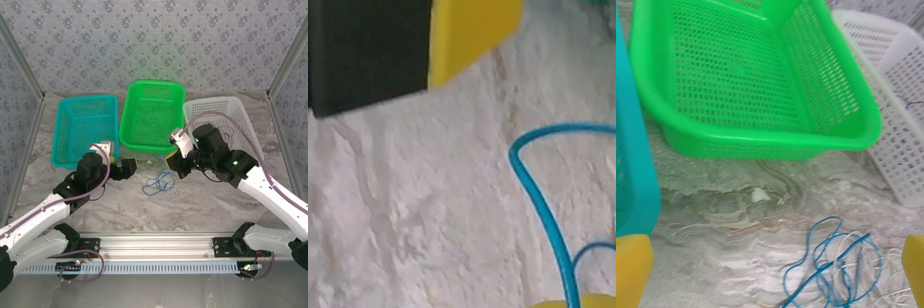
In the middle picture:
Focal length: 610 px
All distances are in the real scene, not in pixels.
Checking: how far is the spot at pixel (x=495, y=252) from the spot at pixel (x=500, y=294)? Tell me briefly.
Approximately 2.4 cm.
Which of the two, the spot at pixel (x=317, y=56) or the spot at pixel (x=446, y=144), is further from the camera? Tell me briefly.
The spot at pixel (x=446, y=144) sits farther back.
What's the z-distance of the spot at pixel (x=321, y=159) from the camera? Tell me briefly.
It's about 44.6 cm away.
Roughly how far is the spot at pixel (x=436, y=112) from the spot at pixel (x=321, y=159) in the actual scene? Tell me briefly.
About 8.9 cm, straight-line.
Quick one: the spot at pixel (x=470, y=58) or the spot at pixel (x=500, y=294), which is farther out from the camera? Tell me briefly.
The spot at pixel (x=500, y=294) is the farther one.
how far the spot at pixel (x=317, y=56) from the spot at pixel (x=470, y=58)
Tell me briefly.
They're about 4.3 cm apart.
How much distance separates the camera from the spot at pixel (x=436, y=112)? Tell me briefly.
I'd estimate 42.1 cm.
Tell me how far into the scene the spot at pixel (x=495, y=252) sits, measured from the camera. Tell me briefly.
That's 36.6 cm.
